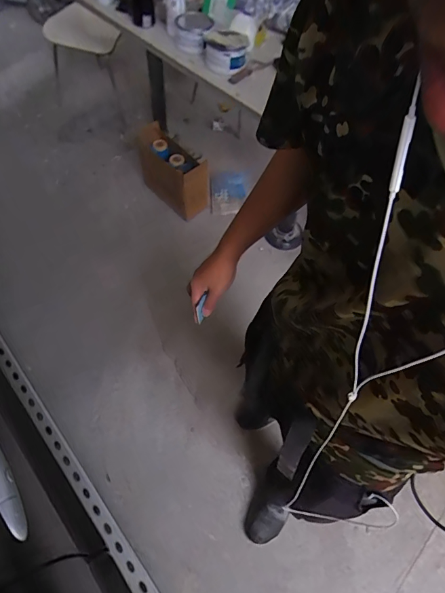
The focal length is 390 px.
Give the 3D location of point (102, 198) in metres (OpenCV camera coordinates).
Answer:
(-0.592, -0.482, 1.916)

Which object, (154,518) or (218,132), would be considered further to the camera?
(218,132)

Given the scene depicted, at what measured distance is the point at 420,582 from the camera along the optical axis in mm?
1154

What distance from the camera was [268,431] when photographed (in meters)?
1.361

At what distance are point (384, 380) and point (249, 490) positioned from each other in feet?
3.608

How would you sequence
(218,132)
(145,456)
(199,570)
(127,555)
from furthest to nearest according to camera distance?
1. (218,132)
2. (145,456)
3. (199,570)
4. (127,555)

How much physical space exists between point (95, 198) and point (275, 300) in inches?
64.27

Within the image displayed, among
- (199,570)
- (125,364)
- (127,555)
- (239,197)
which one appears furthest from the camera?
(239,197)

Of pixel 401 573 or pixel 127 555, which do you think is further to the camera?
pixel 401 573

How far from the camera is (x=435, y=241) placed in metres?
0.230

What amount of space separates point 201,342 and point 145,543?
2.275 ft

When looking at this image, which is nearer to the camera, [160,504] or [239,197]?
[160,504]

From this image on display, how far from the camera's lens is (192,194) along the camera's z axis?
1.740 meters

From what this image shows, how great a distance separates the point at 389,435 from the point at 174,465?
1.072 metres

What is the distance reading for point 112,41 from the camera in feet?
6.685

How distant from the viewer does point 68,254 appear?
1718 millimetres

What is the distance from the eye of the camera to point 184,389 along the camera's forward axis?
4.759 feet

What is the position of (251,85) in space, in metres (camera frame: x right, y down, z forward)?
(0.094, -0.686, 1.271)

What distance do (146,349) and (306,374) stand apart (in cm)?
111.0

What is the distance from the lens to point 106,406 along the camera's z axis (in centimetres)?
136.1

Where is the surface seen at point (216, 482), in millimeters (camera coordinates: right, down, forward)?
(-21, 612, 1282)

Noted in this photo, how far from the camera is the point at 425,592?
44.95 inches

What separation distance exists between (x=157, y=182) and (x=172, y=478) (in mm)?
1309
